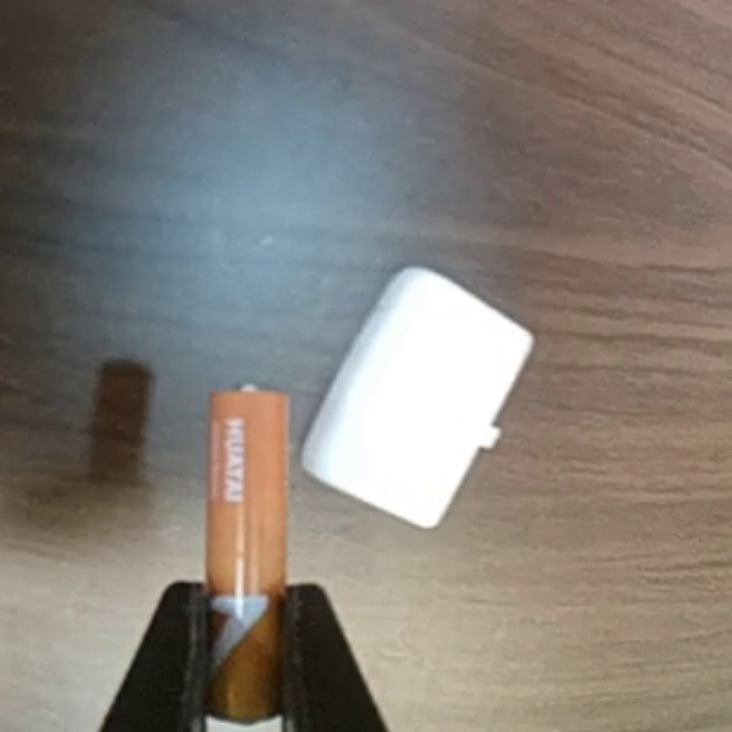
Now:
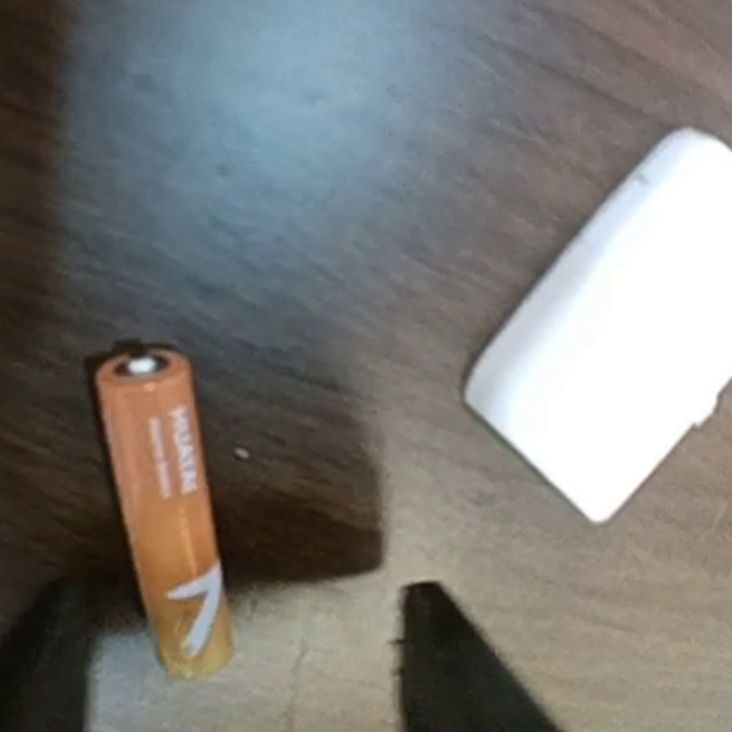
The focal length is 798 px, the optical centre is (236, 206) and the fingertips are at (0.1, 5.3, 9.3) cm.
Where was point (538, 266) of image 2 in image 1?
[328, 379]
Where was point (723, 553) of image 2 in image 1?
[563, 533]
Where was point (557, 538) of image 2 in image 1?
[411, 546]
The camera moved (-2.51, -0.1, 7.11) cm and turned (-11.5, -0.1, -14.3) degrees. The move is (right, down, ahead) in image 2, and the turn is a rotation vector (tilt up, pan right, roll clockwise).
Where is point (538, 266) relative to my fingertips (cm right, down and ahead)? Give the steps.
Match in image 1: (328, 379)
Lens distortion: significant, but it mostly cancels in the depth
With the camera's turn undone = (328, 379) rotated by (11.5, 0.1, 14.3) degrees = (302, 235)
Disparity in x = 302 − 538 = -236 px
Pixels from centre = 302 − 236 = 66 px
Depth = (focal length × move right − pixels from centre × move ahead) / disparity = (798 × (-2.51) − 66 × 7.11) / (-236) = (-2002.98 − 469.26) / (-236) = -2472.24 / (-236) = 10.5 cm
Right of the camera ≈ 4.2 cm
Down from the camera ≈ 0.8 cm
Offset = (right, down, depth) − fingertips = (4.2, 0.8, 10.5) − (0.1, 5.3, 9.3) = (4.1, -4.5, 1.2) cm
Between the fingers? no
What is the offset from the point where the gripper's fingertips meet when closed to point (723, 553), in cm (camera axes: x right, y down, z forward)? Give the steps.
Match in image 1: (563, 533)
Lens distortion: too large to triangulate
Estimated depth ≈ 11.6 cm
Right of the camera ≈ 8.8 cm
Down from the camera ≈ 6.2 cm
Offset = (right, down, depth) − fingertips = (8.8, 6.2, 11.6) − (0.1, 5.3, 9.3) = (8.7, 0.9, 2.3) cm
Between the fingers? no
